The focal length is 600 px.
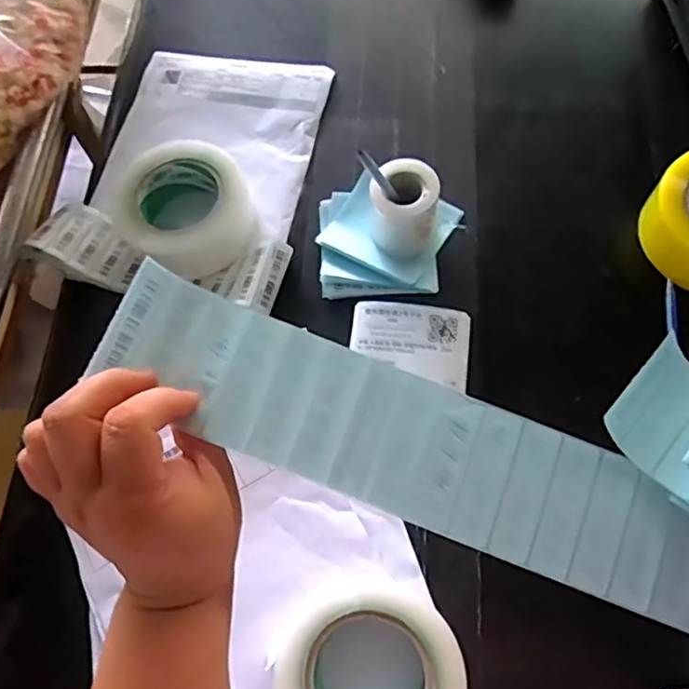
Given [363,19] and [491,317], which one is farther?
[363,19]

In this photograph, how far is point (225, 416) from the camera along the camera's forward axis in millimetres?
297

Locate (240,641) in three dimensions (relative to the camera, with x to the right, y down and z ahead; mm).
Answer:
(-79, 226, 447)

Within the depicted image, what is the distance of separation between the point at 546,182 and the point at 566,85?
0.13 metres

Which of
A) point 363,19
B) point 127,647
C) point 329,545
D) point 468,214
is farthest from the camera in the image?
point 363,19

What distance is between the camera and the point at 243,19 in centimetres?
70.6

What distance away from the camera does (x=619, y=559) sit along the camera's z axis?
307 millimetres

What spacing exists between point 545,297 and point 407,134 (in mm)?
227

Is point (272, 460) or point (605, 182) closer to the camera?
point (272, 460)

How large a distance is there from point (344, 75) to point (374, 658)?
57.4 centimetres

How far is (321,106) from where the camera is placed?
25.15 inches

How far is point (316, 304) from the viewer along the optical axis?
55.9 cm

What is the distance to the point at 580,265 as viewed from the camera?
0.55m

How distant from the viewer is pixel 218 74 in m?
0.66

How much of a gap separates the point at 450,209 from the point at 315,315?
16.4 cm

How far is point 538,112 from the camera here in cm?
62.5

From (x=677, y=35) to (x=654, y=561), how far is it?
23.73 inches

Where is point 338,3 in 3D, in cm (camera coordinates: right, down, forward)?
(-0.7, -39.8, 71.1)

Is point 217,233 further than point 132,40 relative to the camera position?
No

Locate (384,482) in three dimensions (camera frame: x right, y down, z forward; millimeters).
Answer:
(20, 70, 302)

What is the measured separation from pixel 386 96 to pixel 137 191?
0.929 ft

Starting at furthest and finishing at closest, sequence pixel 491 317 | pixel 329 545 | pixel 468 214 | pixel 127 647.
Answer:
pixel 468 214, pixel 491 317, pixel 329 545, pixel 127 647

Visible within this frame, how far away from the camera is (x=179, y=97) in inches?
25.72
